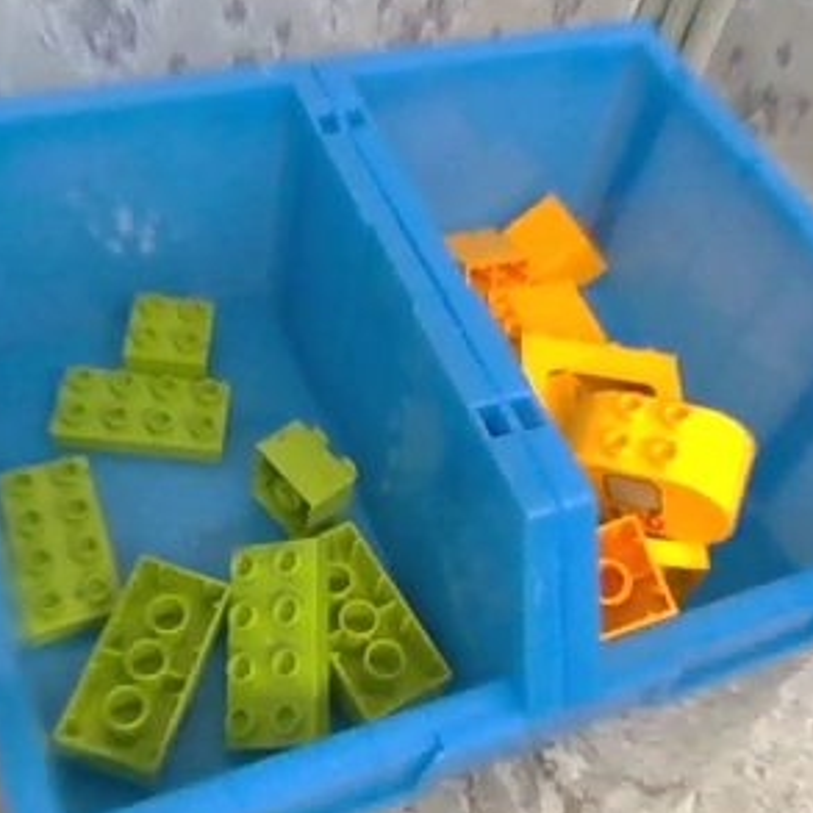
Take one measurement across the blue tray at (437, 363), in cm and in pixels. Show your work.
Actual span ≈ 24.9 cm
Opposite edges: (389, 54), (499, 753)
Span in pixels = √((499 - 389)² + (753 - 54)²) = 708 px
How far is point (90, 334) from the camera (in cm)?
44.2
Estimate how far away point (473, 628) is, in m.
0.336
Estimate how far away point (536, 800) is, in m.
0.351
